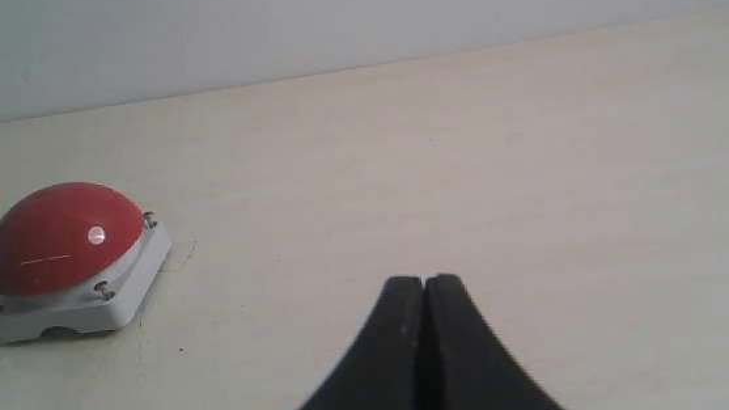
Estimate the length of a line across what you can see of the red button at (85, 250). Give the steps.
Actual span ~ 9.1 cm
Edge pixels: (85, 182), (85, 333)
Apparent span = 333 - 182 = 151 px
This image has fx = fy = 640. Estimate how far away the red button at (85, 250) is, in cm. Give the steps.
Depth = focal length * actual span / apparent span = 640 * 9.1 / 151 = 38.6 cm
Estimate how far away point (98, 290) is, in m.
0.38
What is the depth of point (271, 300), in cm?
39.8
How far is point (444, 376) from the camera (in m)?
0.08
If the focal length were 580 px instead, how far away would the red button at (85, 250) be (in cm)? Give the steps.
Depth = focal length * actual span / apparent span = 580 * 9.1 / 151 = 35.0 cm
